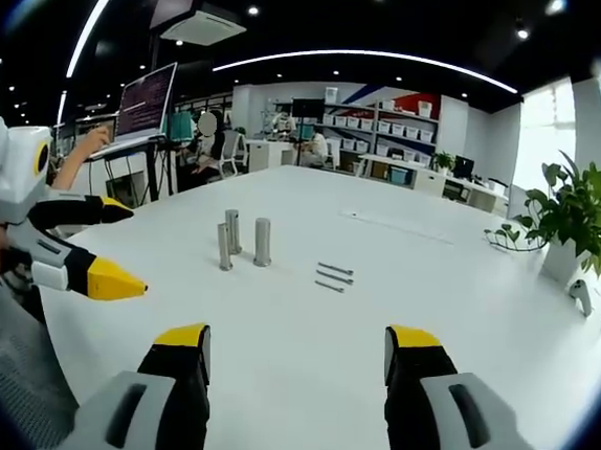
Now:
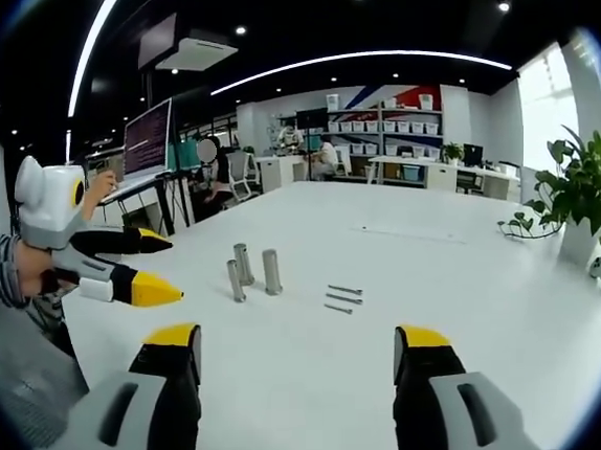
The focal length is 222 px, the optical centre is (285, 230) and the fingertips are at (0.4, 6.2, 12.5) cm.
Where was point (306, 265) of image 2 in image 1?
[296, 241]
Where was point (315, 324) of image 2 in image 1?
[305, 301]
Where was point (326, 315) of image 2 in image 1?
[316, 292]
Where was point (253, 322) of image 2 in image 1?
[241, 294]
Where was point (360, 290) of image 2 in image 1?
[351, 271]
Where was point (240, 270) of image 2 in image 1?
[229, 237]
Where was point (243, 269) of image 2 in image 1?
[232, 237]
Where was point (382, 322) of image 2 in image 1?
[372, 308]
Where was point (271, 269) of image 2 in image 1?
[262, 239]
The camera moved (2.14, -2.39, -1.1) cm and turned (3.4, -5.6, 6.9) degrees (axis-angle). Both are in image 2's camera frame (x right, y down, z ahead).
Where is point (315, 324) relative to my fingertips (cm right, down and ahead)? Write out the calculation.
Same point in image 1: (305, 301)
Lens distortion: small
Corrected for the turn = (305, 301) rotated by (-3.4, 5.6, -6.9) degrees = (337, 313)
Shift in x = 337 - 315 = 22 px
Pixels from centre = 337 - 285 = 52 px
Depth = (focal length * move right - pixels from centre * move ahead) / shift = (222 * 2.14 - 52 * (-1.1)) / 22 = (475.08 - (-57.2)) / 22 = 532.28 / 22 = 24.2 cm
Right of the camera ≈ 3.5 cm
Down from the camera ≈ 11.1 cm
From the fingertips = (right, down, depth) - fingertips = (3.5, 11.1, 24.2) - (0.4, 6.2, 12.5) = (3.1, 4.9, 11.7) cm
Would closing now pinch that exact spot? no
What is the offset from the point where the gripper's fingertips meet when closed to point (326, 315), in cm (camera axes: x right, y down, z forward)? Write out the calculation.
Same point in image 1: (316, 292)
Lens distortion: too large to triangulate
Depth ≈ 26.1 cm
Right of the camera ≈ 5.2 cm
Down from the camera ≈ 10.6 cm
From the fingertips = (right, down, depth) - fingertips = (5.2, 10.6, 26.1) - (0.4, 6.2, 12.5) = (4.8, 4.4, 13.6) cm
Would closing now pinch that exact spot? no
